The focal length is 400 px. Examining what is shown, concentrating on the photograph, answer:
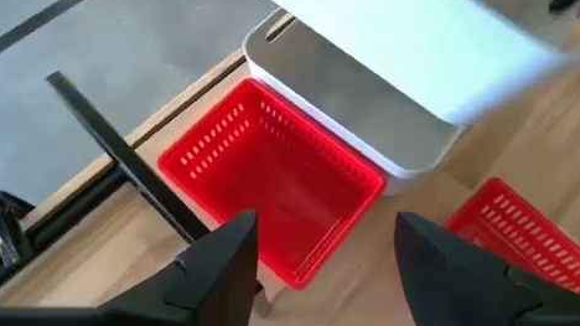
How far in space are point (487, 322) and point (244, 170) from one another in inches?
14.51

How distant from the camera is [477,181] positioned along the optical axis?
42.7 cm

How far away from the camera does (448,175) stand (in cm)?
42.9

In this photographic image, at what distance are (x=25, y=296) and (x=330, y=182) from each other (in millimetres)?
315

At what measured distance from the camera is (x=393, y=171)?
0.332 meters

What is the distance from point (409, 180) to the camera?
342 millimetres

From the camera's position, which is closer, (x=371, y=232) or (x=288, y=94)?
(x=288, y=94)

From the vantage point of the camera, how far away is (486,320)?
0.214 feet

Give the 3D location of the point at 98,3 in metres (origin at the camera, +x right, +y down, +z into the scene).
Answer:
(-0.787, -0.657, 1.649)

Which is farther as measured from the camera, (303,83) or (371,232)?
(303,83)

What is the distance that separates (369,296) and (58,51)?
1617 millimetres

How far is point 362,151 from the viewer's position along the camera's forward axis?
34.4cm

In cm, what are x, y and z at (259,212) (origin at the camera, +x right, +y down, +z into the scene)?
(-3.1, 5.0, 40.8)

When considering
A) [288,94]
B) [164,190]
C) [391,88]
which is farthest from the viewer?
[391,88]

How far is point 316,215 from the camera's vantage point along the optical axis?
40.7cm

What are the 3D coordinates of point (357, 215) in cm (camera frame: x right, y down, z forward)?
(5.3, 4.0, 31.2)

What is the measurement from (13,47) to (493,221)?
5.911 ft

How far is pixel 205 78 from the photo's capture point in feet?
1.602

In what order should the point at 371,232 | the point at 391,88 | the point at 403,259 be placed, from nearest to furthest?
the point at 403,259 → the point at 371,232 → the point at 391,88

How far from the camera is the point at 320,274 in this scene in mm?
389

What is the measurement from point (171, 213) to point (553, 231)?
0.330 metres

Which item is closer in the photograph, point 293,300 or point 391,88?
point 293,300

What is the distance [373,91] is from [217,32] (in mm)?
1251
